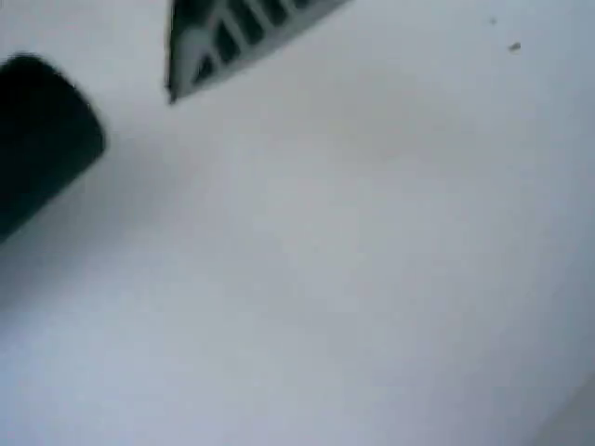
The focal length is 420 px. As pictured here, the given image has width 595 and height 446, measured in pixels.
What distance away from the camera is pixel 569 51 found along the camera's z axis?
4.90 inches

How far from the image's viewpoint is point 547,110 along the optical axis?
131mm

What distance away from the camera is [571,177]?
5.45 inches

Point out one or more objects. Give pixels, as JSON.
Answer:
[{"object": "blurred black cylinder", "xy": [41, 140]}]

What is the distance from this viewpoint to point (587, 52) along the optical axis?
0.407ft

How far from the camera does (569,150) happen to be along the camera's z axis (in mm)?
135

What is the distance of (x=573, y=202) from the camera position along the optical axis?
0.142 metres

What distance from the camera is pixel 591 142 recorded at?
5.26 inches
